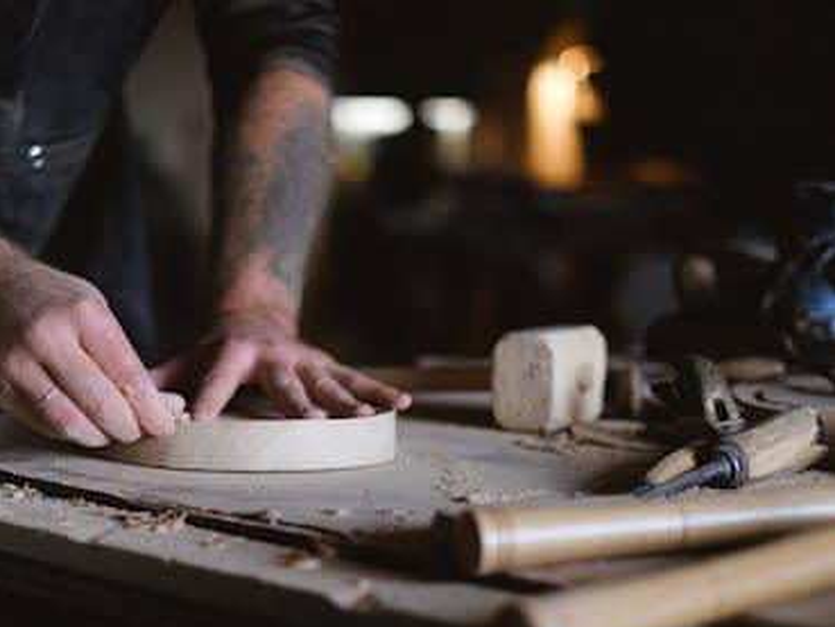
As far as I can tell, the round wooden disc is 1.3 meters from the camera.
The wooden block is at a depth of 1.4 meters.
As the crow flies, the wooden block @ (548,379) to the round wooden disc @ (265,444) is 0.3 meters.
